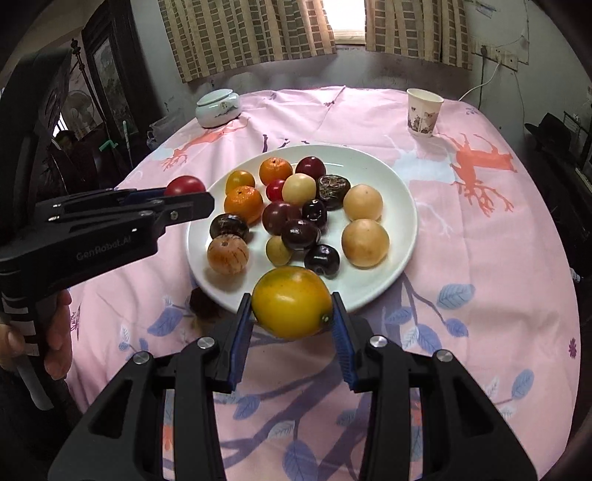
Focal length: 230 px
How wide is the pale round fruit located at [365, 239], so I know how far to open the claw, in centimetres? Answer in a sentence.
The physical width of the pale round fruit located at [365, 239] comes out to 4 cm.

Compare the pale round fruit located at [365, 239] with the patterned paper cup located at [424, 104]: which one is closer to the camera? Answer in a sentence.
Of the pale round fruit located at [365, 239] and the patterned paper cup located at [424, 104], the one in front from the camera's view is the pale round fruit.

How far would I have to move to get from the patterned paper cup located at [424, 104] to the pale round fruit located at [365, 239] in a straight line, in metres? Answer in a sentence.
The estimated distance from the pale round fruit located at [365, 239] to the patterned paper cup located at [424, 104] is 0.30 m.

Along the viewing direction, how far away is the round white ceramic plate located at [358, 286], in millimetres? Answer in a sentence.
Looking through the camera, the round white ceramic plate located at [358, 286] is about 192 mm away.

